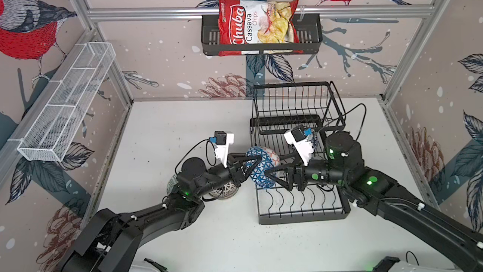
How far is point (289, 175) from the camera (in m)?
0.635
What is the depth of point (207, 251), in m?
0.834
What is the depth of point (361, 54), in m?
1.111
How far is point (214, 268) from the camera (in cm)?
79.6
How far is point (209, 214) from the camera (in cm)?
89.7
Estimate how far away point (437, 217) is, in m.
0.480
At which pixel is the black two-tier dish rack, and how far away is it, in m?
(277, 204), 0.915 m
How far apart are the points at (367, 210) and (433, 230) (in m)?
0.121
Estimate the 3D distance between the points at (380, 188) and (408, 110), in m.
0.727
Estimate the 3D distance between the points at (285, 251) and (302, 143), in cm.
39.6
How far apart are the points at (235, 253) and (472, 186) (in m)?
0.740
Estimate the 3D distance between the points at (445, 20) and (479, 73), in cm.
27.9
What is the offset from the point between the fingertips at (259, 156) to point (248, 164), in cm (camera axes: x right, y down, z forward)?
-2.9, 2.2, 0.6
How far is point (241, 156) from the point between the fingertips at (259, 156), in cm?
4.9
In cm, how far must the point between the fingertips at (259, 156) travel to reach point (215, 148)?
13.2
